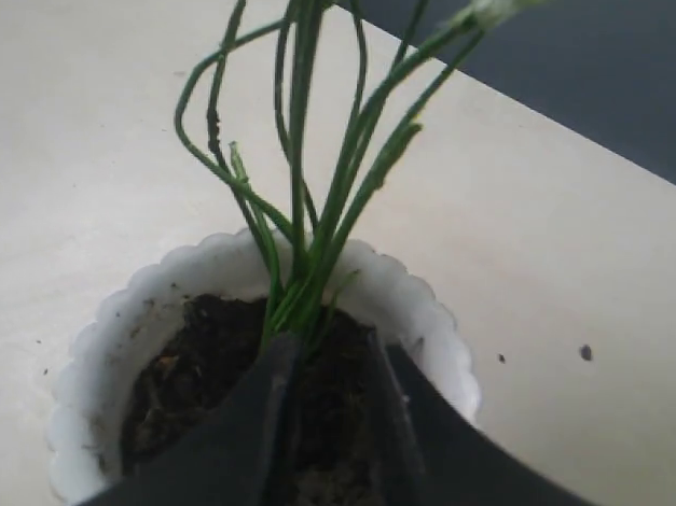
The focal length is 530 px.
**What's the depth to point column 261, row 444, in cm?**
7.5 centimeters.

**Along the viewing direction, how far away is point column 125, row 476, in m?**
0.150 meters.

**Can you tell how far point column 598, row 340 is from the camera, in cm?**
27.5 centimeters.

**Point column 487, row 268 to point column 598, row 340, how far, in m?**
0.065 meters.

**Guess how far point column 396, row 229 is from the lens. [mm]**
316 millimeters.

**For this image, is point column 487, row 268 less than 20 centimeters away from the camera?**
No.

